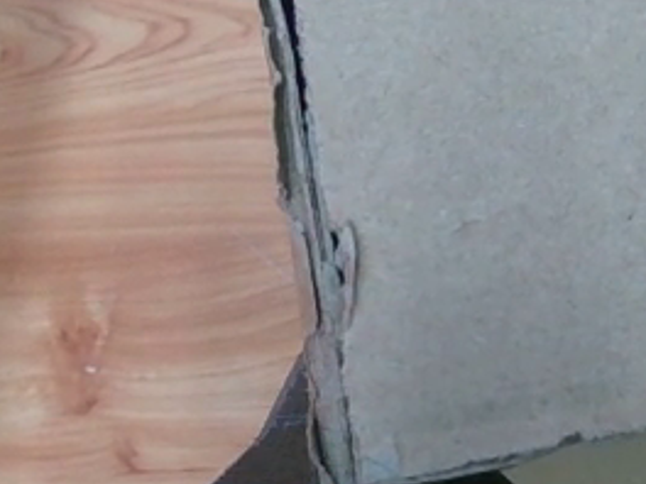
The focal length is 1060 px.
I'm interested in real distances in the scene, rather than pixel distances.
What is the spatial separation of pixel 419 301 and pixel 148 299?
20.9 centimetres

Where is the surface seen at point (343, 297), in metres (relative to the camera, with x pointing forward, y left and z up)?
(0.086, -0.002, -0.004)

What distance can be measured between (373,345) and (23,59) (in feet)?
0.858

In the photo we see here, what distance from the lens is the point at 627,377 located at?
0.263 feet

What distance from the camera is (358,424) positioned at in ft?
0.270

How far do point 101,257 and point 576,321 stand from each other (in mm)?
226

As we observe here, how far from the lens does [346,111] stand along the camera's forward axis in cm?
9.1

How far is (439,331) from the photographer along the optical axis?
8.4 cm

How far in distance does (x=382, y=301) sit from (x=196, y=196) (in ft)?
0.701

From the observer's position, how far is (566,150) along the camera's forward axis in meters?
0.087

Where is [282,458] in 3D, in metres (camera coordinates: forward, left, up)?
(0.106, 0.004, -0.022)

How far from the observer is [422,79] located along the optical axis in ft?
0.299

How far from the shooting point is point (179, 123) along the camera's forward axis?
11.95 inches

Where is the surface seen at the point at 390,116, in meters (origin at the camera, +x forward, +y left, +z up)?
(0.090, -0.006, 0.011)

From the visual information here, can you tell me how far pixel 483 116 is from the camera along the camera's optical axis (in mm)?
89

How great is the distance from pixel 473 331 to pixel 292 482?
0.025 metres

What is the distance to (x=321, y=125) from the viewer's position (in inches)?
3.59
